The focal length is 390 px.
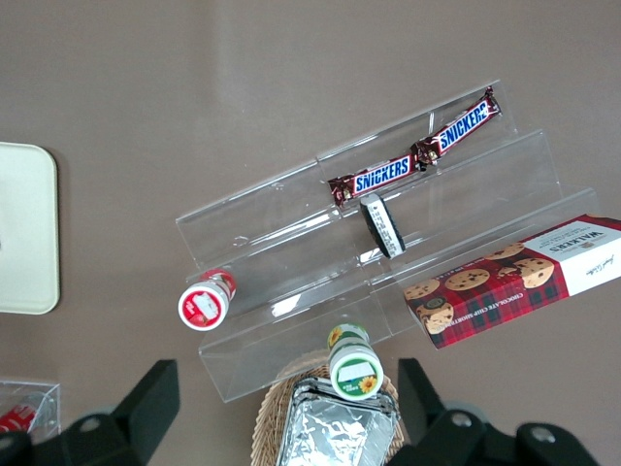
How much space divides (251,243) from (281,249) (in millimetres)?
46

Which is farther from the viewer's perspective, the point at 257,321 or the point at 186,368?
the point at 186,368

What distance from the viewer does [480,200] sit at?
57.1 centimetres

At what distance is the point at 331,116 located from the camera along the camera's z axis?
1.813 ft

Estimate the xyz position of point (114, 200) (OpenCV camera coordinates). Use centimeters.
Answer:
(-29.3, -4.3, 56.3)

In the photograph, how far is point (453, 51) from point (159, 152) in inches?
17.31

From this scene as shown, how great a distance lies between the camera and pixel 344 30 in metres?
0.54

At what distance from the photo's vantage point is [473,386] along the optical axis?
617 mm

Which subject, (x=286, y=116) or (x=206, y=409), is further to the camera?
(x=206, y=409)

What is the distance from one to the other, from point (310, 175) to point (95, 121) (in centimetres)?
31.1

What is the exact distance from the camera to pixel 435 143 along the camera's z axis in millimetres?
494

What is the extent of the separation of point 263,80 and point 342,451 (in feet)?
1.74

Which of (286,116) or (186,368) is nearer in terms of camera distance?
(286,116)

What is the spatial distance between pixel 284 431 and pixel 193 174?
0.39 m

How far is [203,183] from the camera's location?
56.0 centimetres

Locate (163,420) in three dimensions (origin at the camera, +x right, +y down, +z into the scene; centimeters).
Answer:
(-5.1, 6.3, 12.9)

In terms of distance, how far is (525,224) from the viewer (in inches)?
21.89

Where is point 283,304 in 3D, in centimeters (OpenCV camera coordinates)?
(-4.8, 11.0, 57.1)

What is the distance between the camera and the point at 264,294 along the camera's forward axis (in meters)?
0.58

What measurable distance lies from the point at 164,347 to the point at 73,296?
0.506ft

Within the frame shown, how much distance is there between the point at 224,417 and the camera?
0.62 metres
